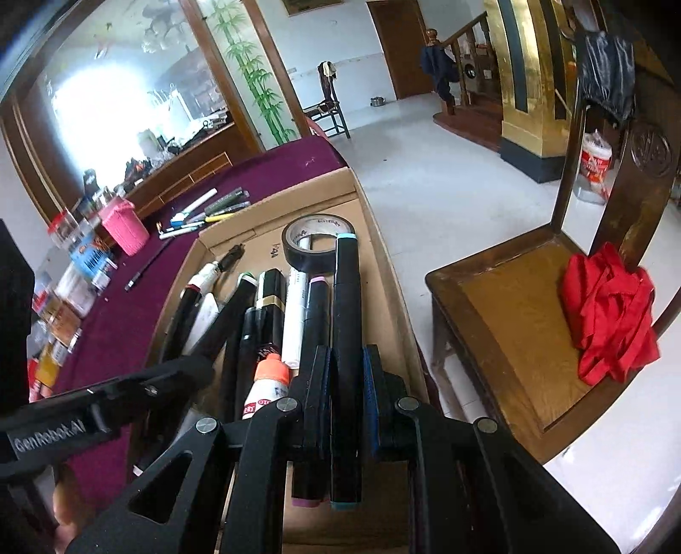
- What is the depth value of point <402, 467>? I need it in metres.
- Close to 0.10 m.
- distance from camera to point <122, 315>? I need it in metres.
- Somewhere near 0.32 m.
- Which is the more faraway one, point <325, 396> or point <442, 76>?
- The farther one is point <442, 76>.
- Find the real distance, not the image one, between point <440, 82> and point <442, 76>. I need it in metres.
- Estimated: 0.11 m.
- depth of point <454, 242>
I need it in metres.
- It's roughly 1.22 m from the lens.
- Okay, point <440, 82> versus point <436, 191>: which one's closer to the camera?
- point <436, 191>
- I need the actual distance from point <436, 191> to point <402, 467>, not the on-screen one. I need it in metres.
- About 1.71 m.
